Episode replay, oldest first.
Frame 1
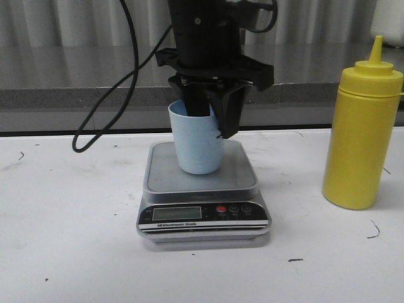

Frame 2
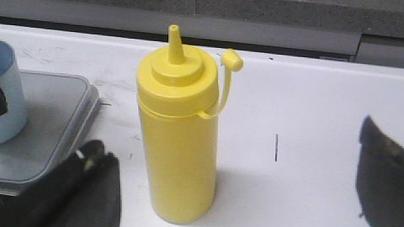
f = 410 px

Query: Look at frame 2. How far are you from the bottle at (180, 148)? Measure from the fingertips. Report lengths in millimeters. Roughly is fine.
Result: About 205 mm
